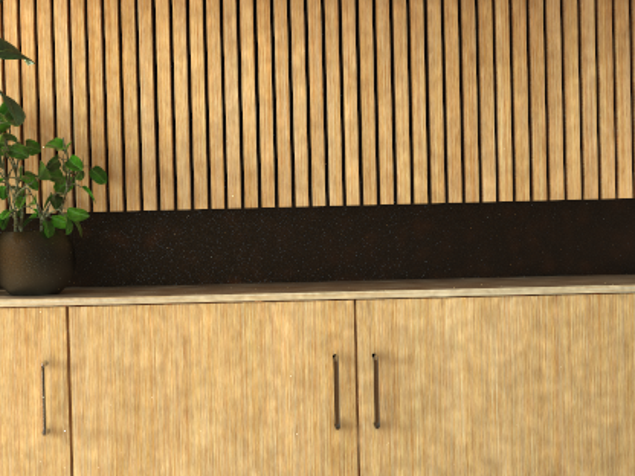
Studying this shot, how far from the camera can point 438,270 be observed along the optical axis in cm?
662

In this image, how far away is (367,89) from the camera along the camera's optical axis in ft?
21.0

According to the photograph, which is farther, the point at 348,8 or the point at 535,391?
the point at 348,8

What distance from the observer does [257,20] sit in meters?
6.57

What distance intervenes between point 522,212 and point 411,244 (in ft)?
1.84

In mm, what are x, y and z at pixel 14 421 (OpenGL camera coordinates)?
(-1307, -793, -5785)

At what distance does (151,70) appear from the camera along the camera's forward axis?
637 centimetres

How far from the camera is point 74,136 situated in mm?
6566

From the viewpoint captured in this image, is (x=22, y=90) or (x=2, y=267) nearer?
(x=2, y=267)

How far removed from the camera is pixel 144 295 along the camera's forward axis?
5.86 m

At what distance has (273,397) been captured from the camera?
19.1 ft

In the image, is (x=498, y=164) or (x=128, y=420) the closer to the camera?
(x=128, y=420)

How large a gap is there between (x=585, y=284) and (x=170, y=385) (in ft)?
6.05

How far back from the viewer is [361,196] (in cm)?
660

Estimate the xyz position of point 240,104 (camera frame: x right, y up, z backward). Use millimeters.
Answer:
(-377, 650, -6578)

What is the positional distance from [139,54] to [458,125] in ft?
5.06

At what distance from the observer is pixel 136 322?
228 inches

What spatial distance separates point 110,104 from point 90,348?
1.25m

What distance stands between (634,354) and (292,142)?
191 centimetres

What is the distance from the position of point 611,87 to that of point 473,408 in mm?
1702

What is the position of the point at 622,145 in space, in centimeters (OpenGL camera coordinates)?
(143, 43, -642)
